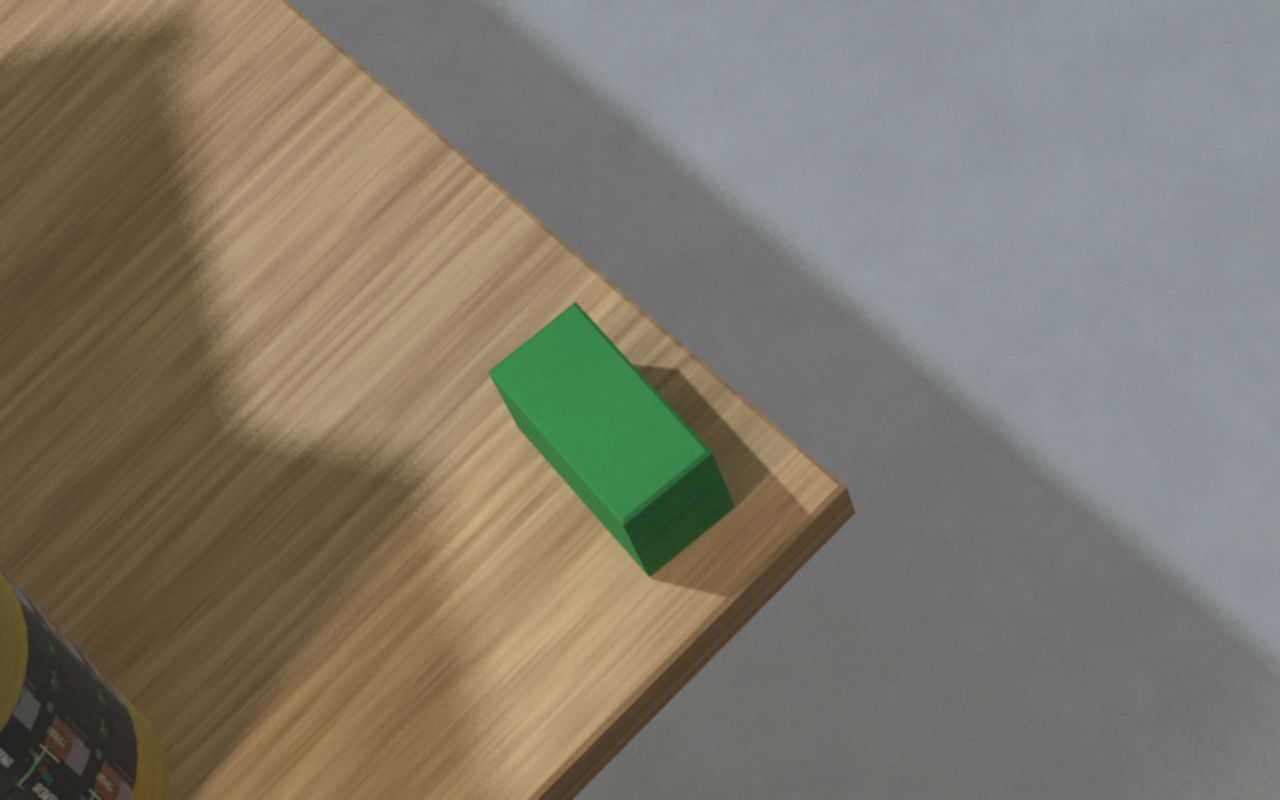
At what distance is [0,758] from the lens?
3.738ft

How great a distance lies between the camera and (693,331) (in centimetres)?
225.0

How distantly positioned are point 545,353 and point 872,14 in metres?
1.093

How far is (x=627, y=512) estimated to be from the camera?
48.46 inches

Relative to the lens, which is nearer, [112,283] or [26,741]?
[26,741]

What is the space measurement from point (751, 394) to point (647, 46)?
0.828 ft

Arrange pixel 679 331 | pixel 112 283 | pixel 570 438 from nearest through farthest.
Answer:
pixel 570 438
pixel 112 283
pixel 679 331

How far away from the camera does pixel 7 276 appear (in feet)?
4.494

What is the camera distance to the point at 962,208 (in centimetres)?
225.1

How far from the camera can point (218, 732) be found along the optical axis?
128.6 cm

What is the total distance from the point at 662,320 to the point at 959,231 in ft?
0.623

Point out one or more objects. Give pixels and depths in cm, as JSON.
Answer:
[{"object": "block", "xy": [613, 439], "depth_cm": 124.2}]

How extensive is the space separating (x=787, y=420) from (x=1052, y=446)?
0.161m

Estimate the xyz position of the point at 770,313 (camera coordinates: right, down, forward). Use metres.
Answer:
(0.080, -0.053, 2.246)

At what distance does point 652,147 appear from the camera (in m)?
2.303

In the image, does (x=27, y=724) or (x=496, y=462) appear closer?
(x=27, y=724)

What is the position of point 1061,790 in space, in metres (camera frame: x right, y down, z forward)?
(0.241, 0.224, 2.101)

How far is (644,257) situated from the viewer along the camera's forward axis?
2.275 meters
